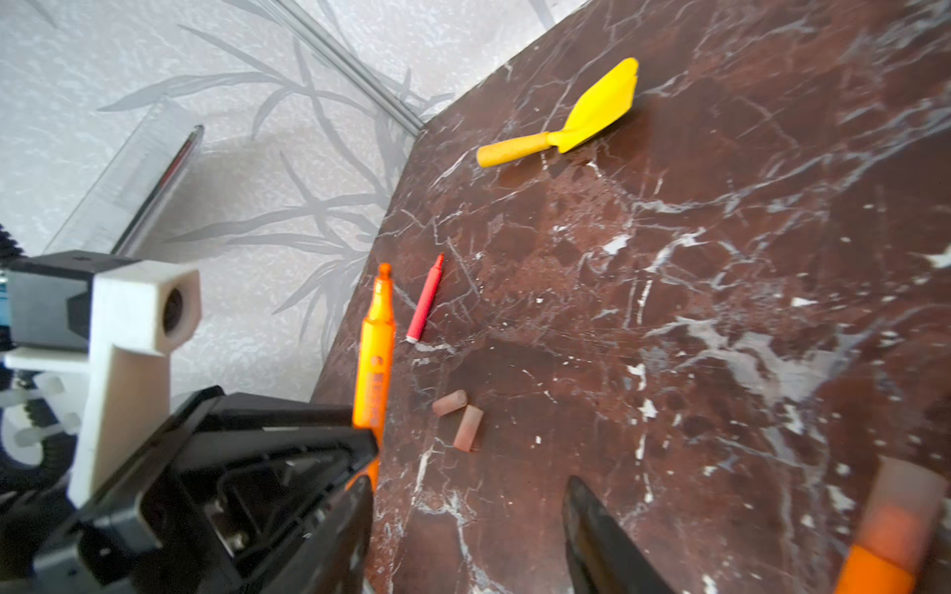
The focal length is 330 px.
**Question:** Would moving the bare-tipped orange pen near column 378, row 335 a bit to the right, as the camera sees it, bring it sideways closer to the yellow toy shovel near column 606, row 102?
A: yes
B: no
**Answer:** A: yes

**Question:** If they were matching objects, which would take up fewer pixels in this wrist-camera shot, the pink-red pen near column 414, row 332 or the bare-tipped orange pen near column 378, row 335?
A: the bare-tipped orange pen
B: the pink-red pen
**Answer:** B: the pink-red pen

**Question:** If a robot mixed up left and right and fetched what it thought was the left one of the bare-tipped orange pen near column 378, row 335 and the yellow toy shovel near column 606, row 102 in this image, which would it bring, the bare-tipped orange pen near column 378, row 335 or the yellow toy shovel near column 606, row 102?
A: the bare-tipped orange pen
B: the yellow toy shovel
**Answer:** B: the yellow toy shovel

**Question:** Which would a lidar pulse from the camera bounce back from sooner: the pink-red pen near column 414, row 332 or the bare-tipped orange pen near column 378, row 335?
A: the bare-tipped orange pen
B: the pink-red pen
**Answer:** A: the bare-tipped orange pen

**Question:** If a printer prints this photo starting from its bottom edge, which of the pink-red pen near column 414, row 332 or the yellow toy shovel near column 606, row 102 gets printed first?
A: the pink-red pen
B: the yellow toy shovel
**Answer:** A: the pink-red pen

